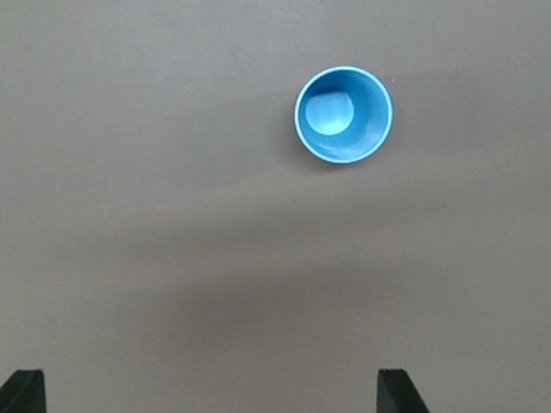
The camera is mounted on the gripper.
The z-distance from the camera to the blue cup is 0.57 m.
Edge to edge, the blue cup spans 0.09 m.
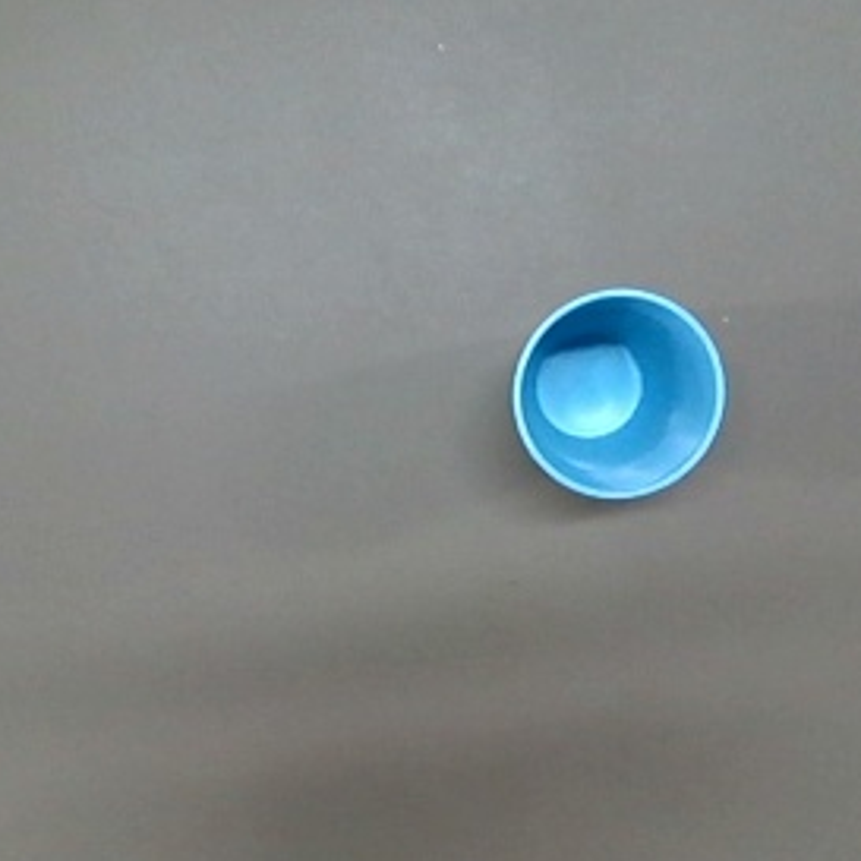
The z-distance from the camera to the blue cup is 0.57 m.
